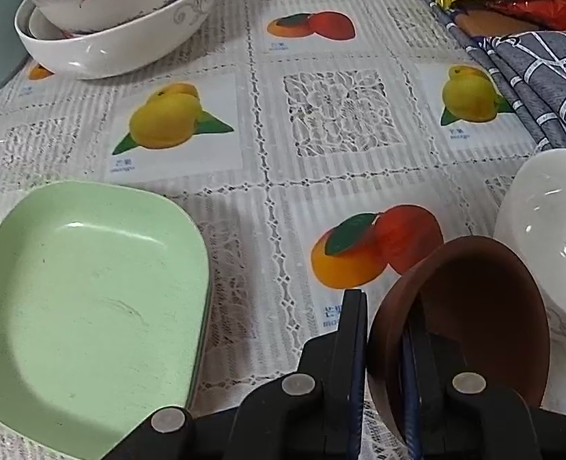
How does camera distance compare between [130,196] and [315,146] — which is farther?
[315,146]

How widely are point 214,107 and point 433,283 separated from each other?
0.745 feet

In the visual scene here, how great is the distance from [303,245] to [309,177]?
1.99 inches

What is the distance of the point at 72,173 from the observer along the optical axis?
0.895 feet

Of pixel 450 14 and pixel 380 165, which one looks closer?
pixel 380 165

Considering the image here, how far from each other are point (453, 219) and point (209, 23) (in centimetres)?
28.7

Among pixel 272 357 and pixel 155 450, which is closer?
pixel 155 450

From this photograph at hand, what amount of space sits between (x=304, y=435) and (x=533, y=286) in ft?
0.301

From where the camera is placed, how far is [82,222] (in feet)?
0.767

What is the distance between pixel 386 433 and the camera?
7.60 inches

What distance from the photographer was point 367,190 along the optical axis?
0.266 meters

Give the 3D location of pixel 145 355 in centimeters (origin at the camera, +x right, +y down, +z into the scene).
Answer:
(-7.4, 6.5, 20.6)

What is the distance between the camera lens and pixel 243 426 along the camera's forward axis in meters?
0.070

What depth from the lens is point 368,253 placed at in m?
0.243

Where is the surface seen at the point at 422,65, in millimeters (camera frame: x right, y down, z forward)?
(117, -143, 330)

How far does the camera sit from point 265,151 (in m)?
0.282

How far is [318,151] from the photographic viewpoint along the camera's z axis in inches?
11.12

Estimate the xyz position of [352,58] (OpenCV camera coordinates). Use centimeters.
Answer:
(5.5, -14.6, 33.4)

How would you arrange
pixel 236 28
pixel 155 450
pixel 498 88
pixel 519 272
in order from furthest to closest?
1. pixel 236 28
2. pixel 498 88
3. pixel 519 272
4. pixel 155 450

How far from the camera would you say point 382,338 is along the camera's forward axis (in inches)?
3.94

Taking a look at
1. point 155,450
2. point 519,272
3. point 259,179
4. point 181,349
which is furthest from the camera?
point 259,179

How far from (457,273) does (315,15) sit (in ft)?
1.096
